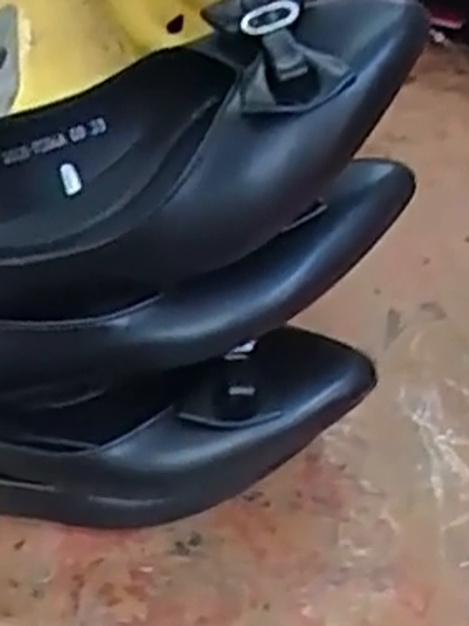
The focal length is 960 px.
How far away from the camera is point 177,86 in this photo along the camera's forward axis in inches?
15.03

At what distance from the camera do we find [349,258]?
380mm

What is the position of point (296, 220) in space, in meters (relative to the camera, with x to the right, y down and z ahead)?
(0.023, -0.034, 0.367)

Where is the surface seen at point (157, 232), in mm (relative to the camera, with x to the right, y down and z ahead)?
(-28, -29, 354)

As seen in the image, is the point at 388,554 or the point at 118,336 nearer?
the point at 118,336

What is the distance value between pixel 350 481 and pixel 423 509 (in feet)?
0.118

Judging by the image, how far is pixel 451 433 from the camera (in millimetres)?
467

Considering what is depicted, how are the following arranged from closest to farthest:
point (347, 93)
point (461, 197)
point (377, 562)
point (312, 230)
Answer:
point (347, 93)
point (312, 230)
point (377, 562)
point (461, 197)

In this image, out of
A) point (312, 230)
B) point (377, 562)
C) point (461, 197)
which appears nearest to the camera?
point (312, 230)

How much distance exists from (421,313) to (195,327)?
19.5cm

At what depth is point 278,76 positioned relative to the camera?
0.327m

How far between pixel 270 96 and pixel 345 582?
20.9 cm

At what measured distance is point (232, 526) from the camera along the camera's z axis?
43.1 cm

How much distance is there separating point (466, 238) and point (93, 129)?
247 millimetres

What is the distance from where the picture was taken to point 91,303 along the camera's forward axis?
357 millimetres

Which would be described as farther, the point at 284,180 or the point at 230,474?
the point at 230,474

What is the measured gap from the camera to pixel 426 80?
2.129 feet

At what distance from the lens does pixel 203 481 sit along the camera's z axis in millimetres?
393

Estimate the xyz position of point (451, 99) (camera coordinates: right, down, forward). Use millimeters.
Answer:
(139, -135, 641)

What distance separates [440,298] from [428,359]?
4.4 centimetres

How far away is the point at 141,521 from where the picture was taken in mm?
420

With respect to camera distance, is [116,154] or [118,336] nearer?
[118,336]

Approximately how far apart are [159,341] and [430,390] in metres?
0.175
